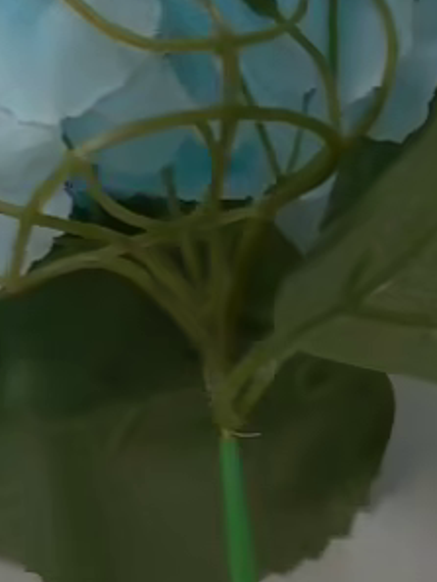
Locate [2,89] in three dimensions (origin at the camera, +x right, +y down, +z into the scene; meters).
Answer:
(-0.033, -0.031, 0.117)

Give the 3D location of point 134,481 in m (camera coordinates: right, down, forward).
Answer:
(-0.017, 0.039, 0.154)

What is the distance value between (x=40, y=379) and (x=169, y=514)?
0.039 m

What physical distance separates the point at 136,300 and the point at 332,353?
0.187 ft

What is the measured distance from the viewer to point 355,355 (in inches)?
4.64

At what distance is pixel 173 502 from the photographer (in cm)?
15.3

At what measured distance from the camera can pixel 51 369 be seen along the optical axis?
15.9 centimetres

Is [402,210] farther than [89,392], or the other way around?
[89,392]

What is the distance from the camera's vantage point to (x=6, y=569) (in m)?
0.149

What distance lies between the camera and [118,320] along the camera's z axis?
16.3 centimetres

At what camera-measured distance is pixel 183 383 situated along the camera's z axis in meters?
0.161

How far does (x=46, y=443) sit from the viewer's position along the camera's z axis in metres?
0.155

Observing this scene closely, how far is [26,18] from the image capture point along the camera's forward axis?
113 mm

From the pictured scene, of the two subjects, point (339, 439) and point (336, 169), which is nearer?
point (336, 169)

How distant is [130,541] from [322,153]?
0.083 metres

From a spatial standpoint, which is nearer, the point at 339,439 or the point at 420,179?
the point at 420,179

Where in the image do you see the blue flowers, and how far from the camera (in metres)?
[38,53], 0.114 metres

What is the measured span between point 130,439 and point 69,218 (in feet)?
0.172
